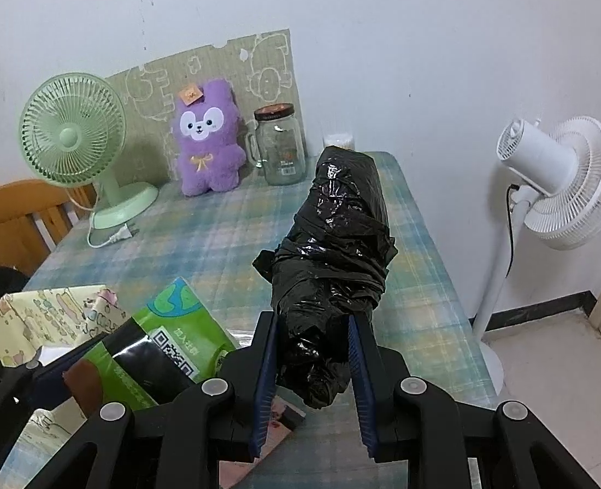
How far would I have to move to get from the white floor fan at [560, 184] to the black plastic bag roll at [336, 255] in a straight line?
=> 61.6 cm
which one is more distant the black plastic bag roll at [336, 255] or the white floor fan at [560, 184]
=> The white floor fan
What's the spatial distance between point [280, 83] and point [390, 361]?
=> 63.8 cm
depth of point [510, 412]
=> 6.2 cm
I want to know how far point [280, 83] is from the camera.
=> 61.8 cm
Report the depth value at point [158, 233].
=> 54.7 cm
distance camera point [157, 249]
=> 50.9 cm
